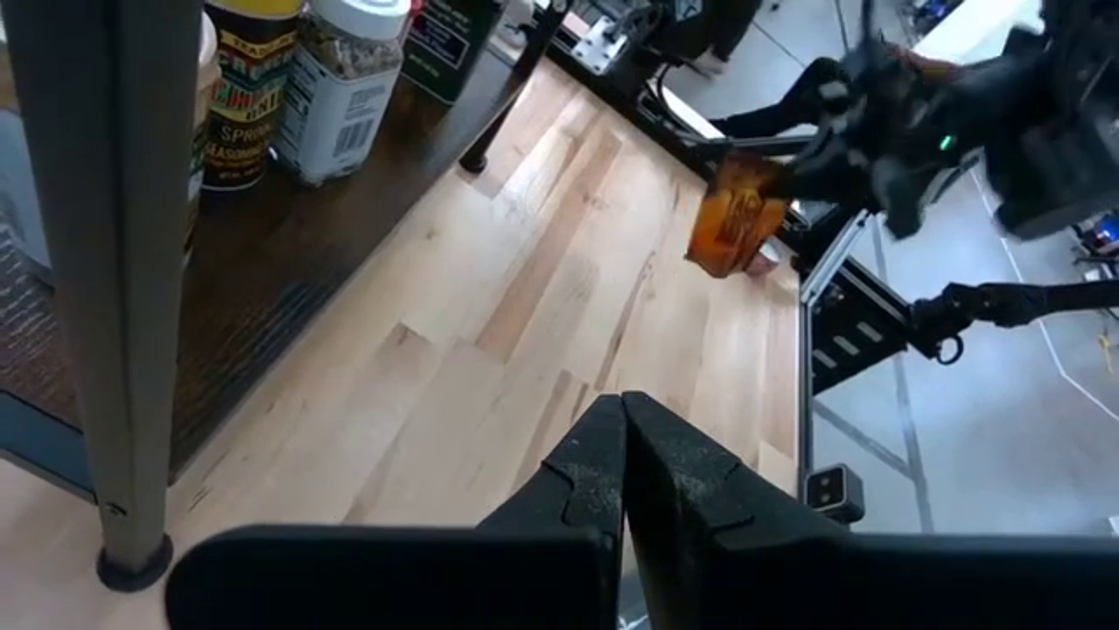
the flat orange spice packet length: 10.8 centimetres
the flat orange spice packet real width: 7.0 centimetres
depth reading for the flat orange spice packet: 47.5 centimetres
